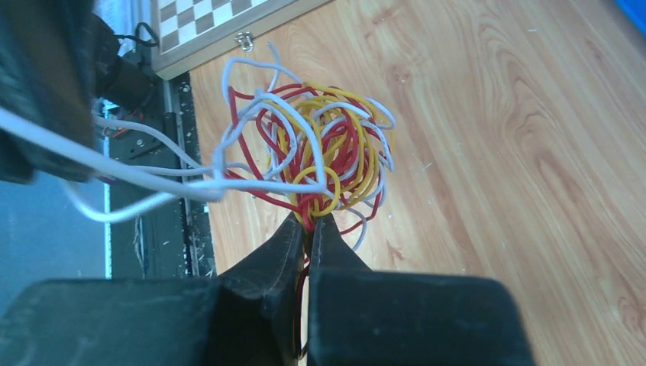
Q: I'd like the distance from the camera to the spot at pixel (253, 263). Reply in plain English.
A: About 86 mm.
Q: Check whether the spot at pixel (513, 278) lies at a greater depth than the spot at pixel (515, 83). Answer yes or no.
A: no
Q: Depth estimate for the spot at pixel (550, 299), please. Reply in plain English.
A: Maybe 269 mm.
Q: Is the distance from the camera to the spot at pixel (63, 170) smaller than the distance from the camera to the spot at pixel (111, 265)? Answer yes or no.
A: yes
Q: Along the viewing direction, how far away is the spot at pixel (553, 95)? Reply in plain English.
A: The camera is 310 mm from the spot at pixel (553, 95).
